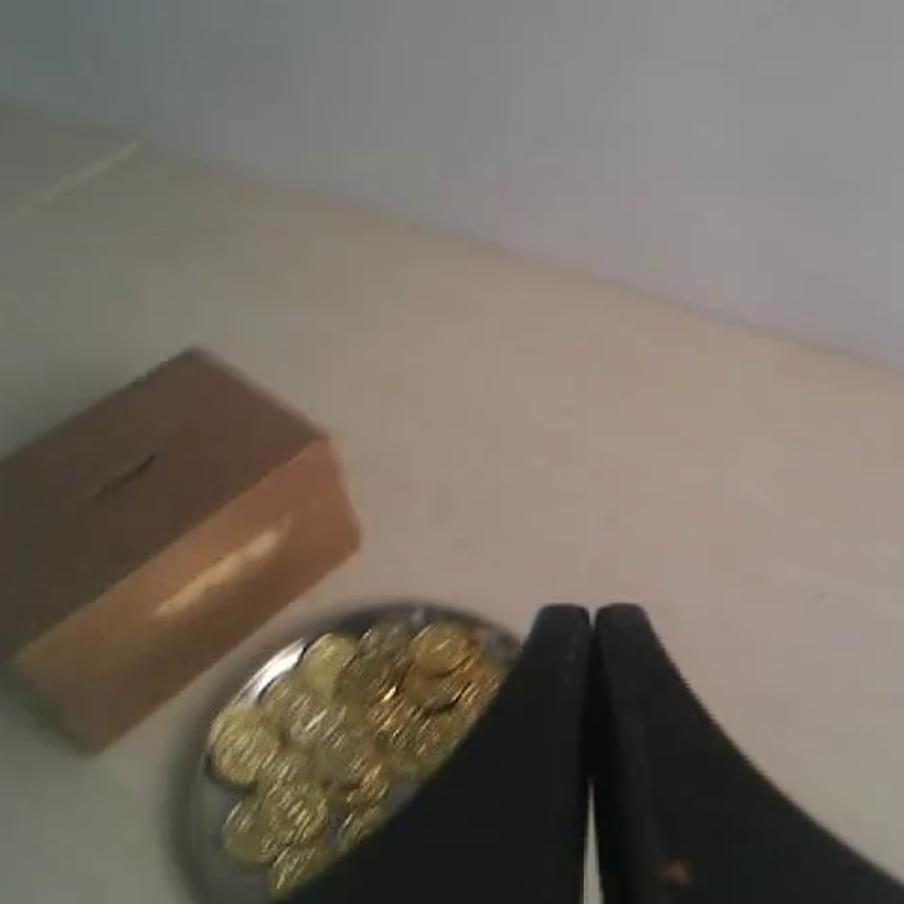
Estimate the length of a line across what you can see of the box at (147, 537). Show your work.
Real size: about 17.2 cm
Edges: (57, 423), (233, 647)
Apparent size = sqrt((233 - 57)^2 + (647 - 423)^2) = 285 px
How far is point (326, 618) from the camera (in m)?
0.57
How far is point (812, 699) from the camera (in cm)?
51.3
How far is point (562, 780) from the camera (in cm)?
7.7
